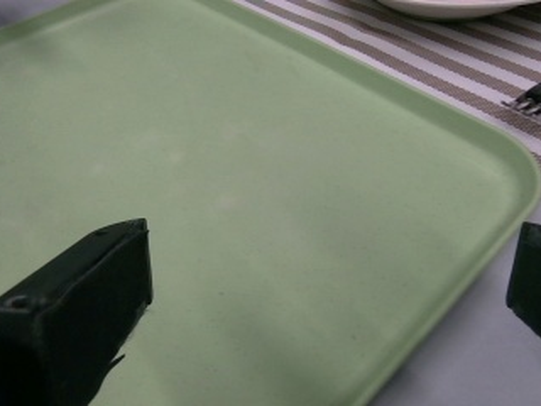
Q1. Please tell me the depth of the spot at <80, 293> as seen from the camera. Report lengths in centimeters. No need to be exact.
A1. Roughly 7 cm.

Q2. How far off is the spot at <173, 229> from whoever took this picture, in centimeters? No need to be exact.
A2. That's 18 cm.

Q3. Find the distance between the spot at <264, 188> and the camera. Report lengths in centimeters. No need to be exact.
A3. Approximately 19 cm.

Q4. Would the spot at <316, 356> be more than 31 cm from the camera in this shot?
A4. Nope

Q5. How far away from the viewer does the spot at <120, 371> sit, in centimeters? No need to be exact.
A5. I'd say 14 cm.

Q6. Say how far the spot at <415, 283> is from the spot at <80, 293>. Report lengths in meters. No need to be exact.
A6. Around 0.12 m.

